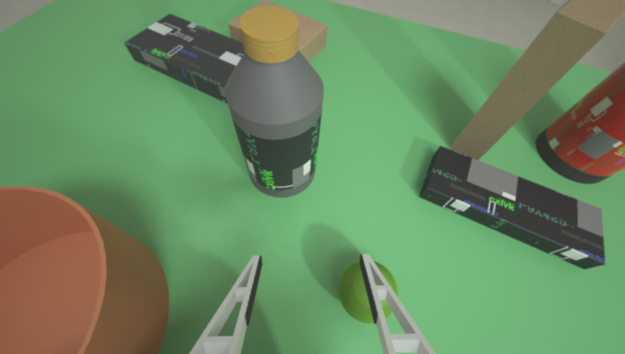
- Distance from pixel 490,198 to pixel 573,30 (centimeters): 12
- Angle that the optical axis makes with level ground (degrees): 59
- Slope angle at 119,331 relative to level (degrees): 90
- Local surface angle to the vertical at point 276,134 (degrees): 0
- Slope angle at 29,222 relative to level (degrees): 90
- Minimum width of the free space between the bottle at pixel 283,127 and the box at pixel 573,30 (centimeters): 14
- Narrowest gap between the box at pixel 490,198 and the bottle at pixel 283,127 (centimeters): 10
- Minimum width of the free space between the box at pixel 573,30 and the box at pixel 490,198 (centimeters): 1
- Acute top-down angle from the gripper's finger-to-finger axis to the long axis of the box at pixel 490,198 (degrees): 28
